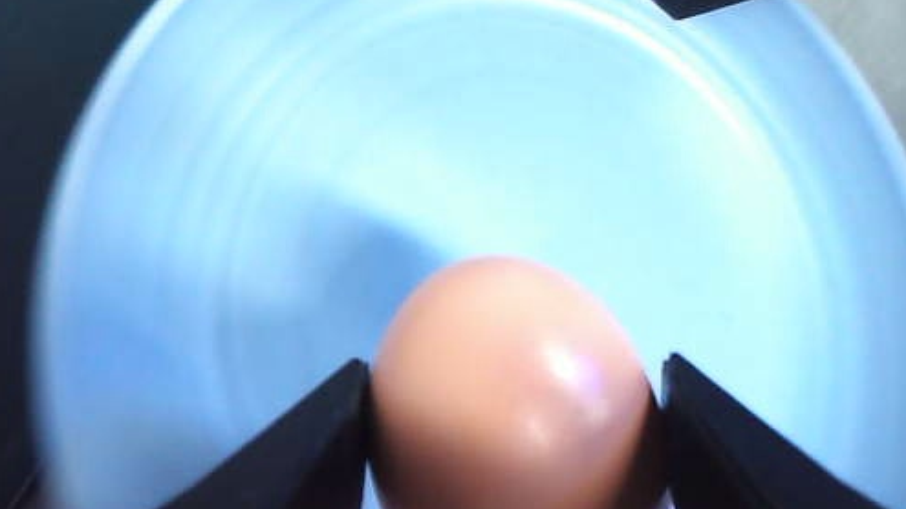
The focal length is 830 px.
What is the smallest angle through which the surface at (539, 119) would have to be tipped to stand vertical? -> 75 deg
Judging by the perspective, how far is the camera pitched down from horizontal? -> 72 deg
